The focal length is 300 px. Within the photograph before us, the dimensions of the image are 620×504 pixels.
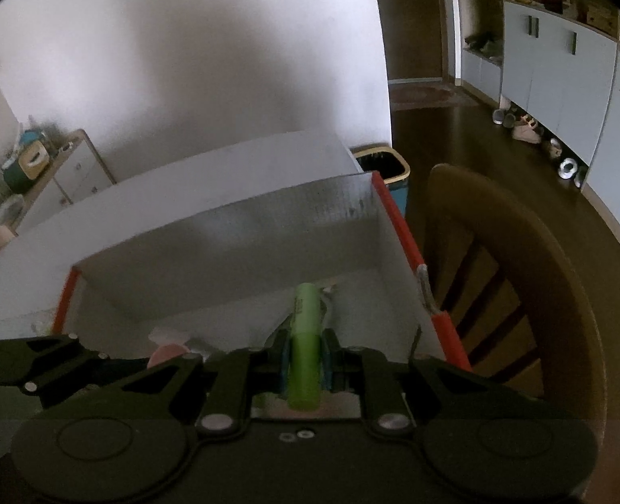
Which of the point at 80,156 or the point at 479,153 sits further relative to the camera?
the point at 479,153

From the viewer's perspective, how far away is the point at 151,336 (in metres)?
0.205

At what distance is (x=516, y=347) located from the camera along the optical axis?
26.8cm

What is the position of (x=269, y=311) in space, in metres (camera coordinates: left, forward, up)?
(0.034, 0.247, -0.049)

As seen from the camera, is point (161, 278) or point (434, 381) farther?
point (161, 278)

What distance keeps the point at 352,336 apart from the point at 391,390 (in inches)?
6.26

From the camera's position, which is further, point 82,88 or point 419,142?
point 419,142

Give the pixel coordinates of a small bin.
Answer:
(383, 165)

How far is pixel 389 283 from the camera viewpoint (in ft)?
0.724

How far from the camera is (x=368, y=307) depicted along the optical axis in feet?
0.773

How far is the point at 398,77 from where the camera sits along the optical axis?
217.6 cm

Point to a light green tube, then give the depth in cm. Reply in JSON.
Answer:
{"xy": [304, 345], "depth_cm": 12.1}

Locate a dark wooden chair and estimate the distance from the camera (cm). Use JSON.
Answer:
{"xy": [554, 273], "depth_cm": 19.2}

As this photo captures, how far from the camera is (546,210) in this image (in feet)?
3.758

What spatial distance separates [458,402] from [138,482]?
0.227 feet

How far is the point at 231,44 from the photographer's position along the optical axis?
797 millimetres

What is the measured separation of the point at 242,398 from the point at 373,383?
3.4 cm

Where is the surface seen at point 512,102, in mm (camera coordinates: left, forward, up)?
(-1419, 1567, 1074)

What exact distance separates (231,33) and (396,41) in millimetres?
1795

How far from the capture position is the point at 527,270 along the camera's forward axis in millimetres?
226
